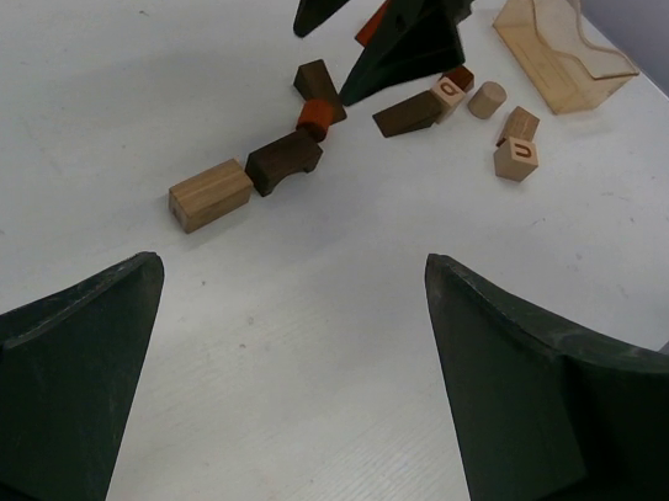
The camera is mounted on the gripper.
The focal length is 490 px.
(1) Along the gripper's forward direction, how far do the fingertips have left to the tan block at (221, 190) in cm?
Solution: Roughly 16.7 centimeters.
(2) With respect to the gripper, is the tan block at (221, 190) located on the left or on the right?
Solution: Left.
